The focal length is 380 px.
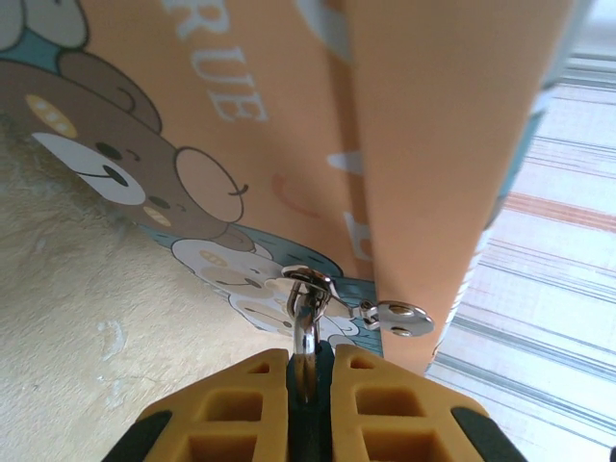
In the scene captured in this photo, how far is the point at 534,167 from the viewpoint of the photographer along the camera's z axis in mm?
667

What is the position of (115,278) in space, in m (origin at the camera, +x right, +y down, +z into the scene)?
(-0.055, 0.014, 0.110)

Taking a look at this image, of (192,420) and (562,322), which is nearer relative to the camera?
(192,420)

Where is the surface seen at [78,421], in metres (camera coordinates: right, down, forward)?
(-0.068, 0.057, 0.112)

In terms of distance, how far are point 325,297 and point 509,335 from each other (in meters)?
0.68

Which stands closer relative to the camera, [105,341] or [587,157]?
[105,341]

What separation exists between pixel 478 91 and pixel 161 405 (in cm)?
6.8

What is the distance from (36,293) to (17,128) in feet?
0.13

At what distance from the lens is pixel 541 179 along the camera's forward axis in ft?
2.17

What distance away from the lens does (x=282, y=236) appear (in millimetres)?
70

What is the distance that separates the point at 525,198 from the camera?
0.67m

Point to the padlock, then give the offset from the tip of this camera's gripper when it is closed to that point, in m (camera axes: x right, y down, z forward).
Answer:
(305, 322), offset (-0.002, -0.016, -0.015)

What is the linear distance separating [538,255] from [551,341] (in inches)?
5.64

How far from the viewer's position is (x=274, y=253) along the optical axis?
79 millimetres

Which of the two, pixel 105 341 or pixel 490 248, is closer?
pixel 105 341

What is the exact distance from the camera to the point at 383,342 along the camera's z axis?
10.4cm

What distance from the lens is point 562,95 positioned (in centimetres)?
66.6

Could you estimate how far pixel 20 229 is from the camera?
0.08 m
